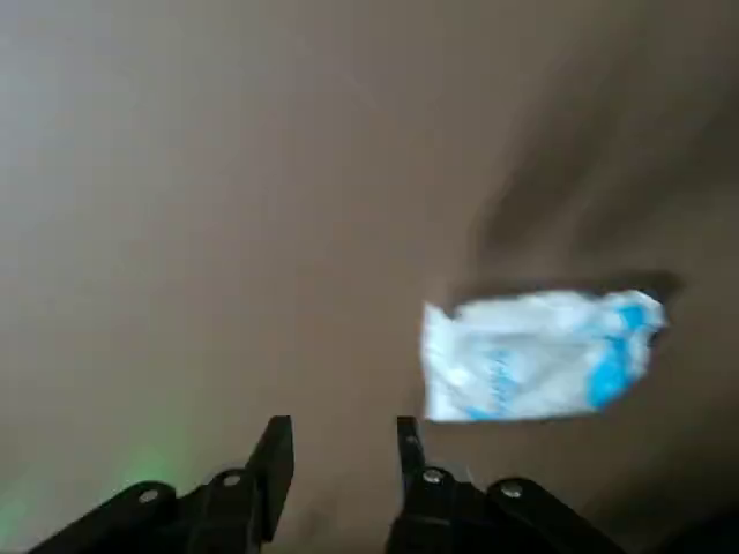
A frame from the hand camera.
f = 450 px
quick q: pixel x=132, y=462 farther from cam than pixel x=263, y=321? Yes.
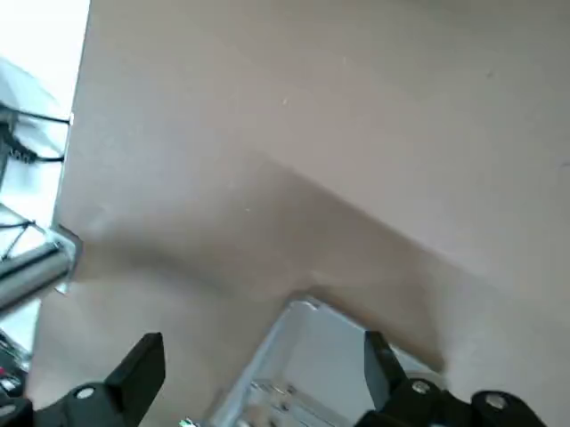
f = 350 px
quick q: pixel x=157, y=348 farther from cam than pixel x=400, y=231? No.
